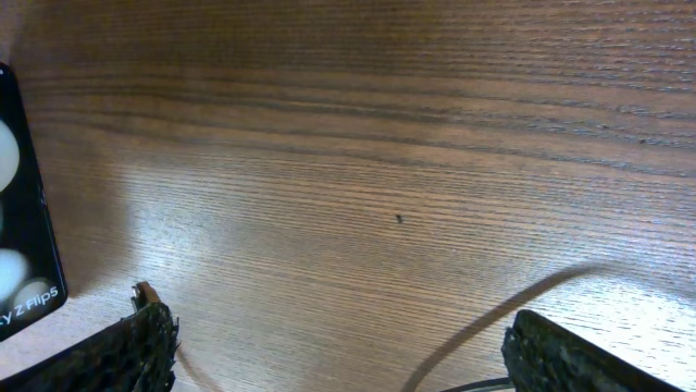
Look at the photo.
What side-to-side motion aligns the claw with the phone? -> 203 mm to the left
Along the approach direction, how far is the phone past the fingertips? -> 110 mm
